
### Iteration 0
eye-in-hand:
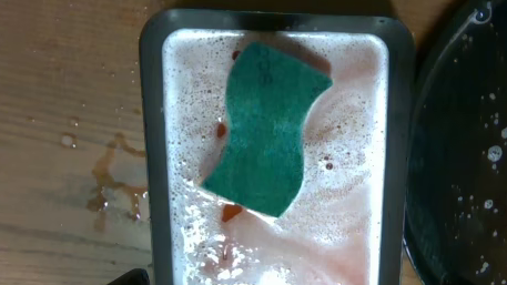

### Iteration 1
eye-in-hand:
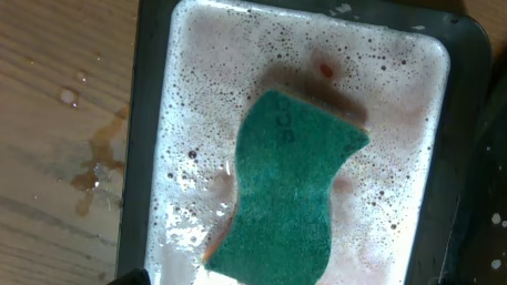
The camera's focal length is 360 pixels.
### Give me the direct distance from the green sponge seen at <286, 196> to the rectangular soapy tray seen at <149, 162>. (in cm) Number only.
8.5

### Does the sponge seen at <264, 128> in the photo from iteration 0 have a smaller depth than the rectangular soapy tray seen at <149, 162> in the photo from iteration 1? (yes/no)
no

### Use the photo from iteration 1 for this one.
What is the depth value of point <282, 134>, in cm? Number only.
20.3

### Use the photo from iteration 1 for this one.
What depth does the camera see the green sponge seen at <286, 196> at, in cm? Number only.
20.9

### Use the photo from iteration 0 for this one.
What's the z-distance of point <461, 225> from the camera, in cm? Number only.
29.8

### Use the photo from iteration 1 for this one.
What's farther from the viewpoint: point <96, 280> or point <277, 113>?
point <96, 280>

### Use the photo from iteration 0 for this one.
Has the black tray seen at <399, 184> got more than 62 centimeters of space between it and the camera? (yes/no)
no

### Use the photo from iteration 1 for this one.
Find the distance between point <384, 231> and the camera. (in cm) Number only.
22.6

